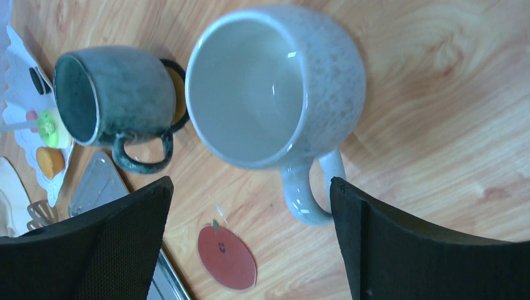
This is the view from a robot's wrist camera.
If this photo were printed as a transparency, would the dark grey glazed ceramic mug at (113, 84) appear on the right or left when viewed face-down?
Answer: Right.
Sorting the white ceramic mug at (277, 76) and the dark grey glazed ceramic mug at (113, 84) by pixel x in descending order, which comes first, the white ceramic mug at (277, 76) or the dark grey glazed ceramic mug at (113, 84)?
Answer: The white ceramic mug.
